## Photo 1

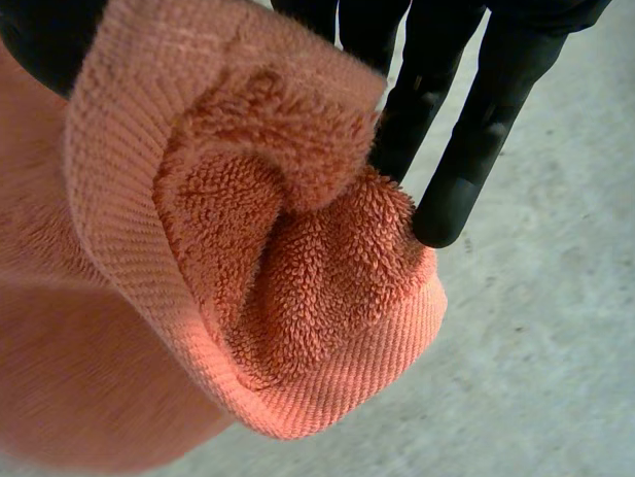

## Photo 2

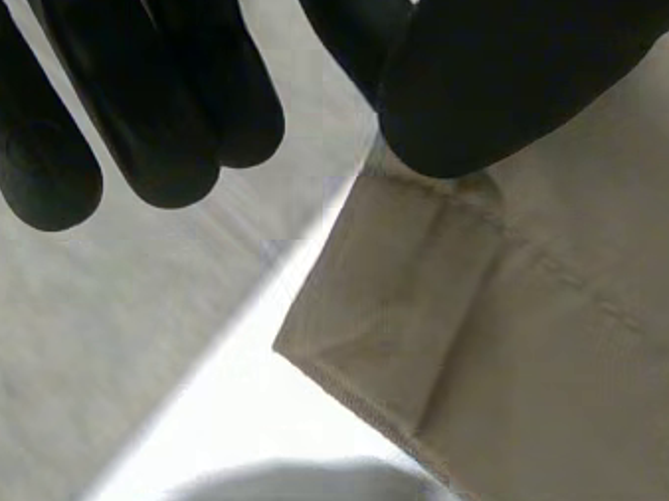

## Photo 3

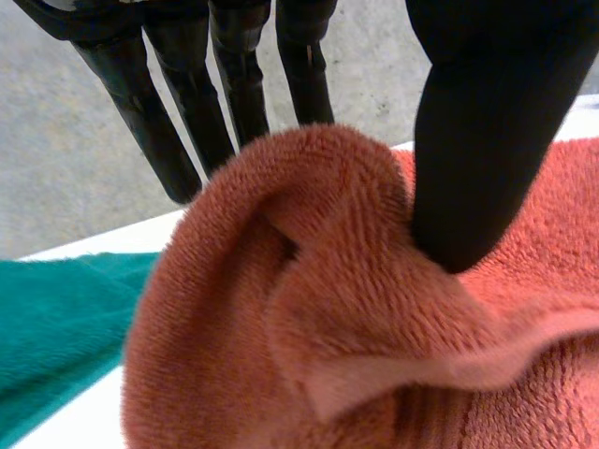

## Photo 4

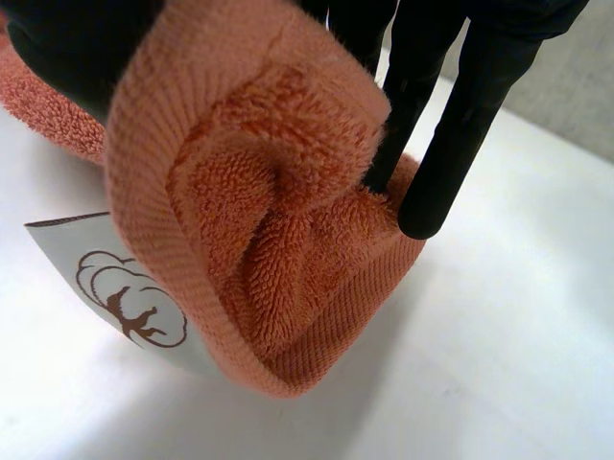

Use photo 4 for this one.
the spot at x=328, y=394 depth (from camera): 14.6 centimeters.
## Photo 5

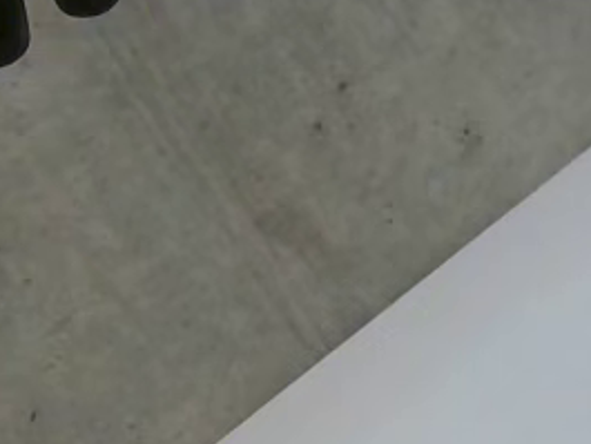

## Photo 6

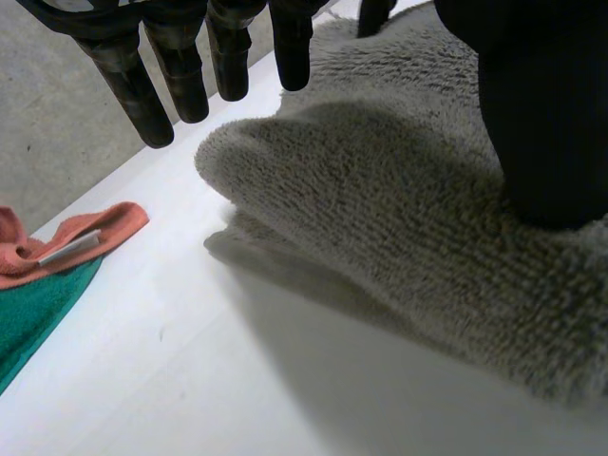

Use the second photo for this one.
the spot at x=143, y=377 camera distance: 59.0 centimeters.
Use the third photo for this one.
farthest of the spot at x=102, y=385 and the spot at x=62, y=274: The spot at x=62, y=274.
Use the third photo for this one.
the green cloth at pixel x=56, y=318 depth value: 20.4 centimeters.
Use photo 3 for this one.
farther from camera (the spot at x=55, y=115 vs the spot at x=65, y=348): The spot at x=55, y=115.
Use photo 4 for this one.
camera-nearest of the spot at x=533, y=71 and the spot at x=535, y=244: The spot at x=535, y=244.
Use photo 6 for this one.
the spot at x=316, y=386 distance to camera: 14.0 centimeters.
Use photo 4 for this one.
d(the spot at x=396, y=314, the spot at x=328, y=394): 5.9 centimeters.
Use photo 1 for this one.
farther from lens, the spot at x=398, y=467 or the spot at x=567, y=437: The spot at x=567, y=437.
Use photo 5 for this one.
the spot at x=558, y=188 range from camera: 73.8 centimeters.
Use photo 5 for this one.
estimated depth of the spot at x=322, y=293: 70.1 centimeters.
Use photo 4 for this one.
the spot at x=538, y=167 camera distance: 41.7 centimeters.
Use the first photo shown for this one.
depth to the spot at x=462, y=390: 65.1 centimeters.
